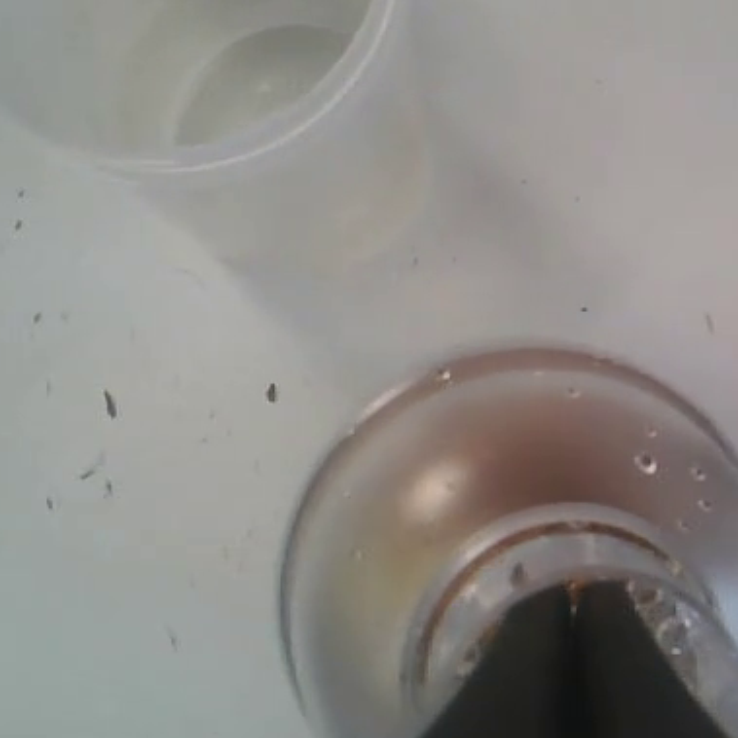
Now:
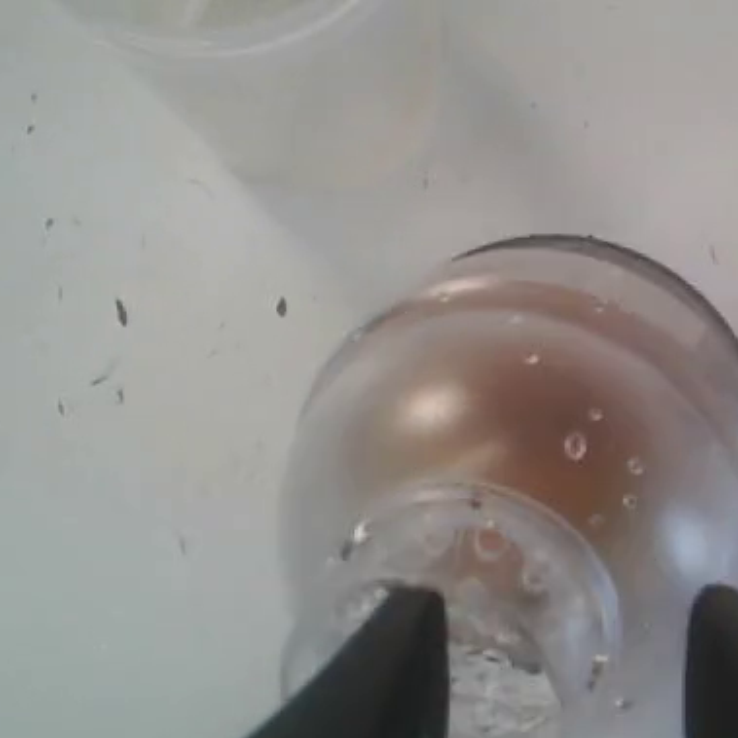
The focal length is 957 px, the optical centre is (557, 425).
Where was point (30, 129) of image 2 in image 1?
[18, 225]
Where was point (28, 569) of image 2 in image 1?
[18, 671]
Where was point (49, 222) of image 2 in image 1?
[37, 317]
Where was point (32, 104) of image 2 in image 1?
[18, 199]
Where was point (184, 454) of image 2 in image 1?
[174, 547]
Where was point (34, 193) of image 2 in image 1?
[21, 288]
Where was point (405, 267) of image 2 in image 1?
[397, 348]
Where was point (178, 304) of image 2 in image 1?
[167, 394]
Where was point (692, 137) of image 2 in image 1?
[683, 206]
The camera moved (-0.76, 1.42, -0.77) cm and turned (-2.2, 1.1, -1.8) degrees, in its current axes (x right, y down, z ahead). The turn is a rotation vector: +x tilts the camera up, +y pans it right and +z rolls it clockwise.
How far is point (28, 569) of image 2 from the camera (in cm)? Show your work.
Same point in image 1: (18, 671)
Lens distortion: small
With the camera's turn undone = (18, 671) rotated by (2.2, -1.1, 1.8) degrees = (-9, 617)
Disparity in y = 617 - 569 = 48 px
Pixels from centre = 617 - 425 = 192 px
Depth = (focal length * move down - pixels from centre * move ahead) / disparity = (957 * 1.42 - 192 * (-0.77)) / 48 = (1358.94 - (-147.84)) / 48 = 1506.78 / 48 = 31.4 cm
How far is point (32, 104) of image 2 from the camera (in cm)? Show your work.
Same point in image 1: (18, 199)
Lens distortion: small
With the camera's turn undone = (18, 199) rotated by (2.2, -1.1, 1.8) degrees = (-4, 140)
Disparity in x = -4 - 32 = -36 px
Pixels from centre = -4 - 557 = -561 px
Depth = (focal length * move right - pixels from centre * move ahead) / disparity = (957 * (-0.76) - (-561) * (-0.77)) / (-36) = (-727.32 - 431.97) / (-36) = -1159.29 / (-36) = 32.2 cm
